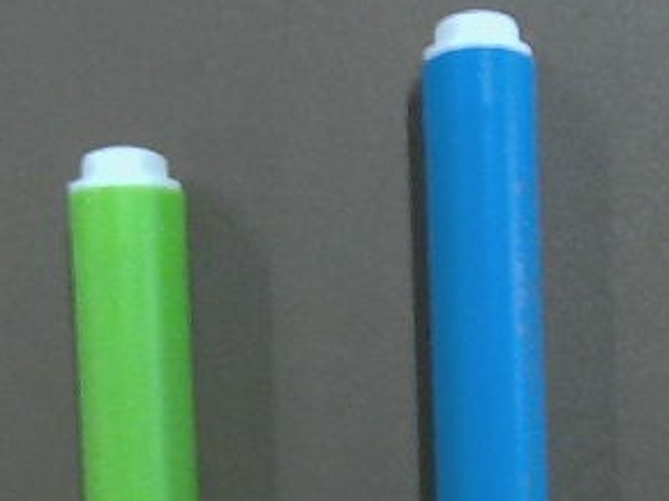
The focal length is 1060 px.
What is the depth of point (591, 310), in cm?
15.6
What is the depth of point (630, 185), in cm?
15.6
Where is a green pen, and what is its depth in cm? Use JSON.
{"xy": [130, 268], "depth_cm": 14.4}
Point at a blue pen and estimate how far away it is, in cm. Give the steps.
Location: (478, 61)
Endpoints: (436, 437), (544, 433)
Span in pixels = sqrt((544 - 436)**2 + (437 - 433)**2) = 108 px
Real span ~ 1.5 cm
Distance from the camera = focal length * real span / span in pixels = 1060 * 1.5 / 108 = 14.7 cm
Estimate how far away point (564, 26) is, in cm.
15.7
